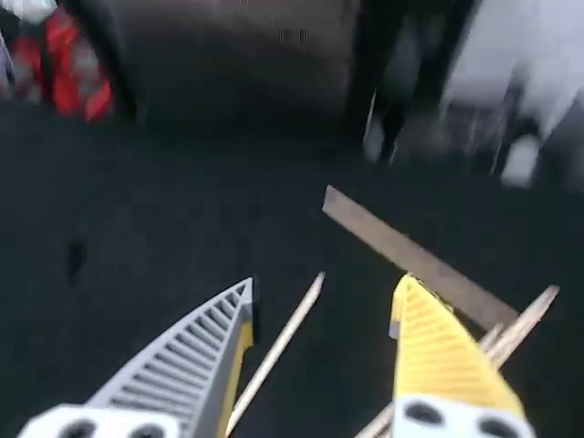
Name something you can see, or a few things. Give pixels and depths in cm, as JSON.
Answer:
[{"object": "flat wooden strip", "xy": [411, 261], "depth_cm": 35.0}, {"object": "single chopstick", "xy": [278, 344], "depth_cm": 30.0}]

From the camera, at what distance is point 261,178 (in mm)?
405

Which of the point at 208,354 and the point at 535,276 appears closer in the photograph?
the point at 208,354

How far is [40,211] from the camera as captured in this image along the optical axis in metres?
0.380

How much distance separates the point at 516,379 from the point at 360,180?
207mm

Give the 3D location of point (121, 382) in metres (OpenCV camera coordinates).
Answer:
(-0.032, 0.034, 0.083)

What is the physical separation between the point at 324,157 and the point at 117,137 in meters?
0.219

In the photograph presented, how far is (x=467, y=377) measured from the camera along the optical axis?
0.084 meters

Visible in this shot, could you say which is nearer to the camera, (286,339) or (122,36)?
(286,339)

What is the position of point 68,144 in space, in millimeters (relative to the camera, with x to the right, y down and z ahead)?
(-221, -72, 432)

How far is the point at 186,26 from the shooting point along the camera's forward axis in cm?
51.1

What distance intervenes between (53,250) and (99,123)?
0.532 feet

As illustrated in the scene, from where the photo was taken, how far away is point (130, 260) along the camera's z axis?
349 mm

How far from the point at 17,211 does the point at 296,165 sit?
0.261 metres

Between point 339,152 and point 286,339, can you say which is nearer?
point 286,339

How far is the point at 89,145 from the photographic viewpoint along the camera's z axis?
0.432 meters

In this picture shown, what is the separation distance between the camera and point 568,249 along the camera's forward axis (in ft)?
1.186

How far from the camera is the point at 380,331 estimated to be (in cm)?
30.9
